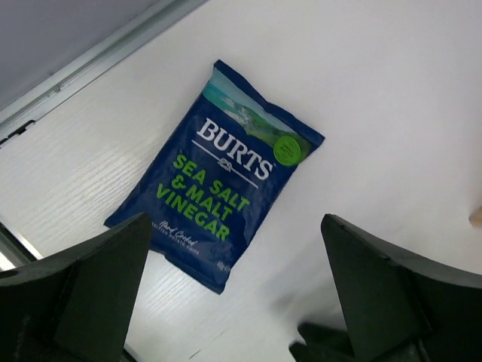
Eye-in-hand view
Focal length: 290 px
Question: Left or right of the claw is the bag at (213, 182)?
Answer: Left.

Question: how far till the fingertips are even with the bag
Answer: 3.9 inches.

